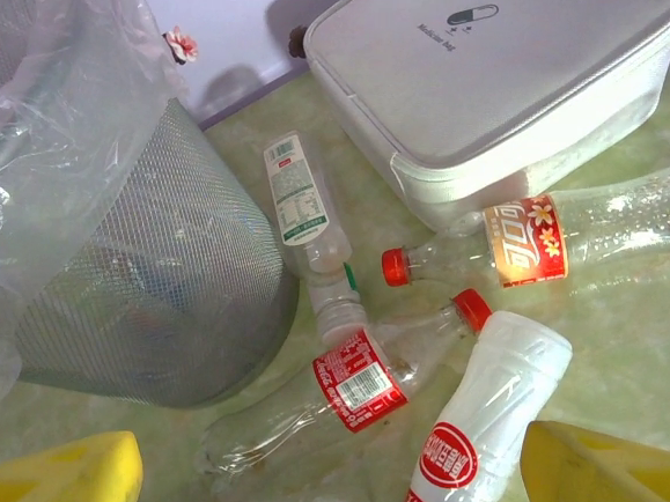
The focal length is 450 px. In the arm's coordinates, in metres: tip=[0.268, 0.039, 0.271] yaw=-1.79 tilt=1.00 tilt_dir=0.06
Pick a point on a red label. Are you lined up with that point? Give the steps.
Red label: at (469, 445)
Where the gripper would land, going straight down: (473, 493)
Gap right in the image ≈ 0.003 m
Gap up in the image ≈ 0.025 m
Image right, in the arm's axes = (cos(yaw), sin(yaw)) = (cos(-1.79), sin(-1.79)) = (-0.217, -0.976)
Image up, in the arm's axes = (-sin(yaw), cos(yaw)) = (0.976, -0.217)
Move = gap right × image right + gap up × image up = 0.003 × (-0.217, -0.976) + 0.025 × (0.976, -0.217) = (0.024, -0.008) m
Goal = tip + move = (0.268, 0.039) + (0.024, -0.008) = (0.292, 0.031) m
Distance to move = √(0.024² + (-0.008)²) = 0.025 m
Lined up (within 0.02 m)? 0.025 ≥ 0.02, so no
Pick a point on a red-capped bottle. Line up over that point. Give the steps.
Red-capped bottle: at (353, 382)
Where the gripper would land, going straight down: (473, 493)
Gap right in the image ≈ -0.066 m
Gap up in the image ≈ 0.071 m
Image right, in the arm's axes = (cos(yaw), sin(yaw)) = (cos(-1.79), sin(-1.79)) = (-0.217, -0.976)
Image up, in the arm's axes = (-sin(yaw), cos(yaw)) = (0.976, -0.217)
Move = gap right × image right + gap up × image up = -0.066 × (-0.217, -0.976) + 0.071 × (0.976, -0.217) = (0.084, 0.049) m
Goal = tip + move = (0.268, 0.039) + (0.084, 0.049) = (0.352, 0.088) m
Distance to move = √(0.084² + 0.049²) = 0.097 m
Lined up before moving (within 0.02 m)? 0.097 ≥ 0.02, so no
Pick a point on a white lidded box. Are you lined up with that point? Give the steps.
White lidded box: at (492, 87)
Where the gripper would land, going straight down: (473, 493)
Gap right in the image ≈ 0.064 m
Gap up in the image ≈ 0.263 m
Image right, in the arm's axes = (cos(yaw), sin(yaw)) = (cos(-1.79), sin(-1.79)) = (-0.217, -0.976)
Image up, in the arm's axes = (-sin(yaw), cos(yaw)) = (0.976, -0.217)
Move = gap right × image right + gap up × image up = 0.064 × (-0.217, -0.976) + 0.263 × (0.976, -0.217) = (0.243, -0.120) m
Goal = tip + move = (0.268, 0.039) + (0.243, -0.120) = (0.511, -0.081) m
Distance to move = √(0.243² + (-0.120)²) = 0.271 m
Lined up (within 0.02 m)? 0.271 ≥ 0.02, so no
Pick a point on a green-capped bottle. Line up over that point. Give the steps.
Green-capped bottle: at (301, 214)
Where the gripper would land, going straight down: (473, 493)
Gap right in the image ≈ -0.104 m
Gap up in the image ≈ 0.218 m
Image right, in the arm's axes = (cos(yaw), sin(yaw)) = (cos(-1.79), sin(-1.79)) = (-0.217, -0.976)
Image up, in the arm's axes = (-sin(yaw), cos(yaw)) = (0.976, -0.217)
Move = gap right × image right + gap up × image up = -0.104 × (-0.217, -0.976) + 0.218 × (0.976, -0.217) = (0.235, 0.054) m
Goal = tip + move = (0.268, 0.039) + (0.235, 0.054) = (0.503, 0.093) m
Distance to move = √(0.235² + 0.054²) = 0.241 m
Lined up before moving (within 0.02 m)? 0.241 ≥ 0.02, so no
